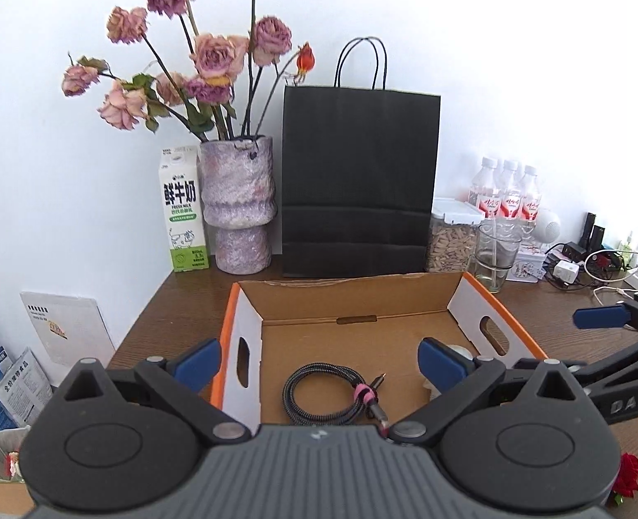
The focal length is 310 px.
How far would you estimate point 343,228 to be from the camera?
20.19 inches

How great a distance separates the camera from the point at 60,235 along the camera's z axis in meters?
0.617

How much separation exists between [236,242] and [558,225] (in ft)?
2.293

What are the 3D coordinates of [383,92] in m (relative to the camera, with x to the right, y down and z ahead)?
(0.100, -0.260, 0.424)

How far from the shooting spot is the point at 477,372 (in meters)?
0.081

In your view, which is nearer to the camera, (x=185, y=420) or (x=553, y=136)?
(x=185, y=420)

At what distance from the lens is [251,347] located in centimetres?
33.7

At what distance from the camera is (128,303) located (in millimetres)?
708

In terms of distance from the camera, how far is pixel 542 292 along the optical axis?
49.1 cm

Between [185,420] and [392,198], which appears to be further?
[392,198]

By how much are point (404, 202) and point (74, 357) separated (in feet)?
3.793

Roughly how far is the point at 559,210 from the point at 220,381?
0.823 m

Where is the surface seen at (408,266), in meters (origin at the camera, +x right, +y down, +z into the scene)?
(0.159, 0.012, 0.537)

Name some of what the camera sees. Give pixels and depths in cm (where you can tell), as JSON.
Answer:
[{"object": "milk carton", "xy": [184, 211], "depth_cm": 51.0}, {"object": "purple vase", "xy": [239, 211], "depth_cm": 48.4}, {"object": "open cardboard box", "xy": [421, 283], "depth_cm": 41.7}, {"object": "coiled black braided cable", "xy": [327, 395]}, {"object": "black paper bag", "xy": [357, 181], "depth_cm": 48.1}]

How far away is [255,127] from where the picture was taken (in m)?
0.526

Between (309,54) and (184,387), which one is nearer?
(184,387)

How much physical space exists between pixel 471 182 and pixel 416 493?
63.9cm

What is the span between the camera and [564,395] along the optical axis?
0.064m
